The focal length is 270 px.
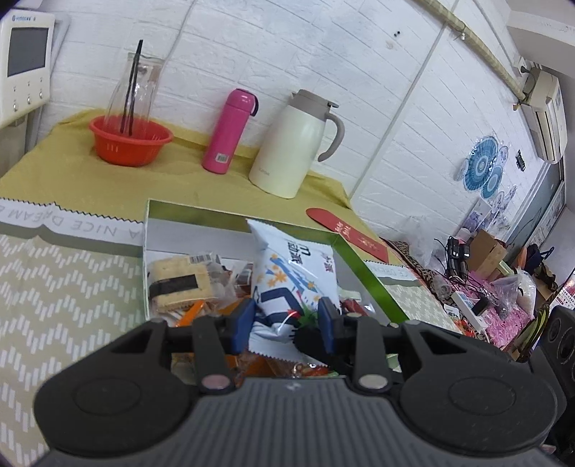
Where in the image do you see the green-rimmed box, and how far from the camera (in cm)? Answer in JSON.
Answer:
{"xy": [366, 276], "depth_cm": 35.0}

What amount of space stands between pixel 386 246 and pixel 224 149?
46.6cm

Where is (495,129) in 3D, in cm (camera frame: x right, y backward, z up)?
(96.7, -95.2, 53.3)

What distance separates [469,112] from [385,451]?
46.98 inches

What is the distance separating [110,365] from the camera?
55 mm

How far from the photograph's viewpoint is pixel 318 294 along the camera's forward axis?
160 mm

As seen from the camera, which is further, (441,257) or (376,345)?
(441,257)

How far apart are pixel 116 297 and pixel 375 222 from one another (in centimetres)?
93.1

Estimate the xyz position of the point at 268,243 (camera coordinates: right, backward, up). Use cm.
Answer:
(-1.7, -16.5, -0.3)

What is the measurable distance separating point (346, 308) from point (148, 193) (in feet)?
1.123

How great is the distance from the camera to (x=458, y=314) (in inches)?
28.29

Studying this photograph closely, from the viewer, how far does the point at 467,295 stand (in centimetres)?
92.7

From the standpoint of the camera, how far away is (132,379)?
52 mm

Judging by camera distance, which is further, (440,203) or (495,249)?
(495,249)

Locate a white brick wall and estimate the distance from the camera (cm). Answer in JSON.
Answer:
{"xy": [323, 54], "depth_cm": 55.9}

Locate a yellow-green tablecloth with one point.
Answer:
[54, 161]

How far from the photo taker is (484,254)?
4.179 ft

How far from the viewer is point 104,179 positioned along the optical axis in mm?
343

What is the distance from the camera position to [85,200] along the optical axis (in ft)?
0.927
